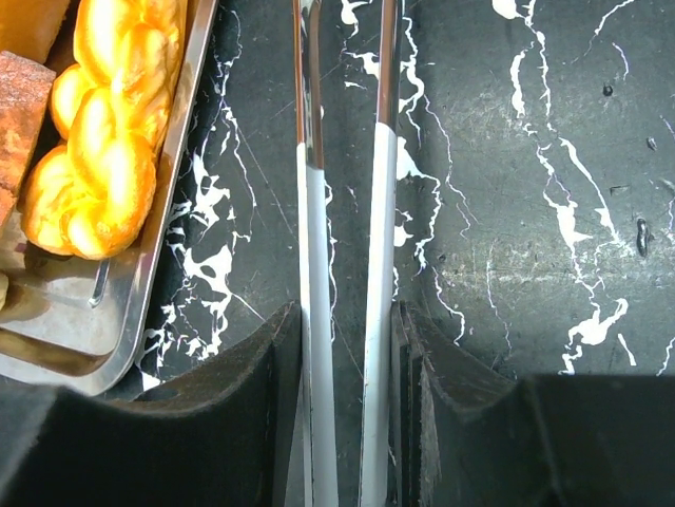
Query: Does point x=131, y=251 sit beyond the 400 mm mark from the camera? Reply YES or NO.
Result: NO
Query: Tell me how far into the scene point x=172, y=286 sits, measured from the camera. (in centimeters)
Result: roughly 22.8 cm
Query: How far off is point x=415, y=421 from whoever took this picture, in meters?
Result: roughly 0.086 m
